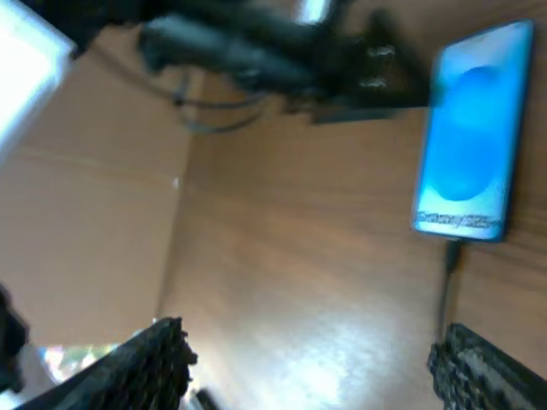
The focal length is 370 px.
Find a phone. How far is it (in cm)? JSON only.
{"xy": [481, 67], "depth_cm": 27.8}
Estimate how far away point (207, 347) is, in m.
0.608
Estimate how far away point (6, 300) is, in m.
0.284
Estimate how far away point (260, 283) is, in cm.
50.7
